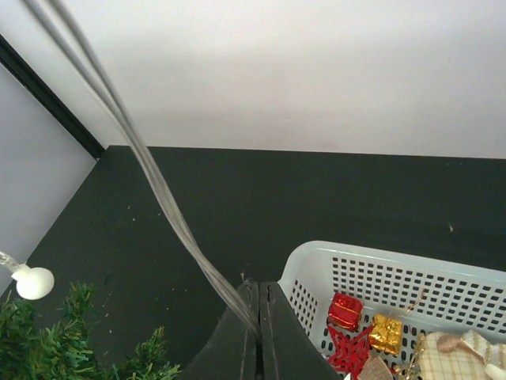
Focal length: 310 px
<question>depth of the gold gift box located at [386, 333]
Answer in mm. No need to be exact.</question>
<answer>359 millimetres.</answer>
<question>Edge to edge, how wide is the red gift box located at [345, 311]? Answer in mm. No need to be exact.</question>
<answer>37 millimetres.</answer>
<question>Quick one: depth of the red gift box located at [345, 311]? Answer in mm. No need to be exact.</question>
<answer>390 millimetres.</answer>
